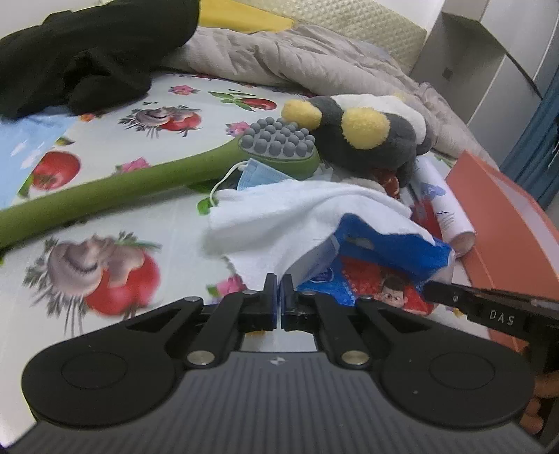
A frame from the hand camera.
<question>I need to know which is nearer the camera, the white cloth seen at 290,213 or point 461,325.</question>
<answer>The white cloth seen at 290,213 is closer to the camera.</answer>
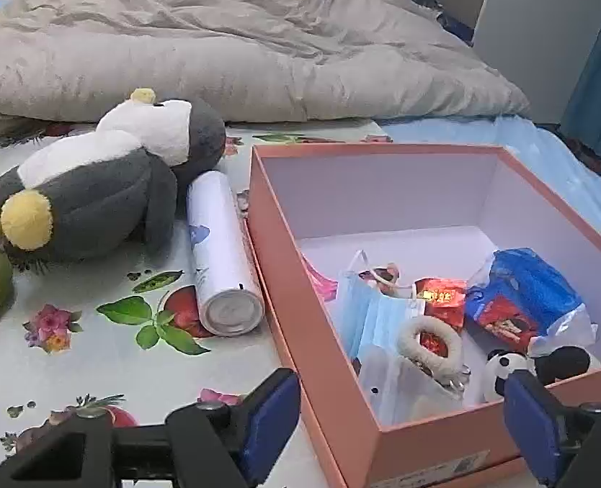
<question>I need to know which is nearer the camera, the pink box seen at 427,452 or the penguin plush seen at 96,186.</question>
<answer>The pink box is closer to the camera.</answer>
